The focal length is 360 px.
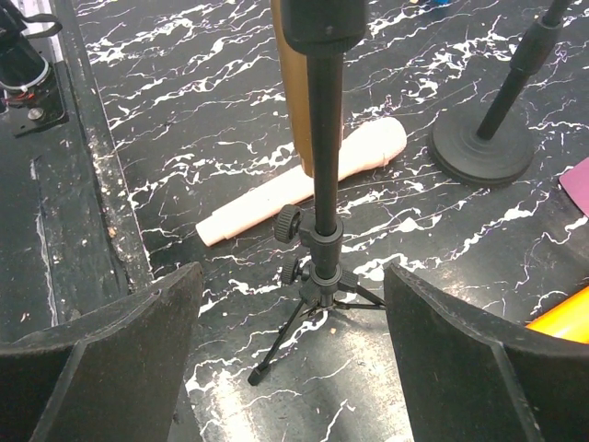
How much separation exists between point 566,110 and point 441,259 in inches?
9.81

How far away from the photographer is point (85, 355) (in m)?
0.065

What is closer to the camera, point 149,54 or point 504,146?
point 504,146

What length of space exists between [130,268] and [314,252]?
251 mm

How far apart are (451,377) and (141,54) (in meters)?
0.573

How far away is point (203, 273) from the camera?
1.177 ft

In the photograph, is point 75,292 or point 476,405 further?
point 75,292

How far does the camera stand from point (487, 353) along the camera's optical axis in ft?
0.229

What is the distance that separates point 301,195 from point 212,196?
0.104m

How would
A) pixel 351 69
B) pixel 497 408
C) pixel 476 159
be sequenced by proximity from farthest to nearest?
pixel 351 69
pixel 476 159
pixel 497 408

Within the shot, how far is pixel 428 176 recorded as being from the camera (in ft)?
1.275

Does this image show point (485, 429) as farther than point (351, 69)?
No

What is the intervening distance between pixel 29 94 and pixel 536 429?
2.052 ft

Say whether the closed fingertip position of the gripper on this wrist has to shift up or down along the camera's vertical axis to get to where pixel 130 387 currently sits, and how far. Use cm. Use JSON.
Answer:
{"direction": "down", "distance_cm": 1.8}

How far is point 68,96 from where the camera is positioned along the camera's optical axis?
492mm

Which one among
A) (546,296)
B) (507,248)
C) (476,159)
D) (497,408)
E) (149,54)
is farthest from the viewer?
(149,54)

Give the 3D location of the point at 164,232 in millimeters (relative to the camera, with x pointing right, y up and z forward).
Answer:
(-139, -8, 383)

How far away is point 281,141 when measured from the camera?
0.425 metres

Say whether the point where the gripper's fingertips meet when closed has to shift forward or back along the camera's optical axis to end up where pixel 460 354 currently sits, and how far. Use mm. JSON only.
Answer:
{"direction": "back", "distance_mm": 68}

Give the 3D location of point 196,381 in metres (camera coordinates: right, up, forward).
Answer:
(-0.086, -0.137, 0.314)

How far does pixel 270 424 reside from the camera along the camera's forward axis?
0.968 feet

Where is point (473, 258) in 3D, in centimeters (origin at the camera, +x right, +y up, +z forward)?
(17.1, -3.2, 34.5)

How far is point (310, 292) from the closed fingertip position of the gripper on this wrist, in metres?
0.103

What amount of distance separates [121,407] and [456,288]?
12.45 inches

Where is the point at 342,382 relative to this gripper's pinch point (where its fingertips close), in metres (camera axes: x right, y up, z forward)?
(0.042, -0.114, 0.156)

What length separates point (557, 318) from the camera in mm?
288

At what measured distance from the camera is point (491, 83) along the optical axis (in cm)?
44.1
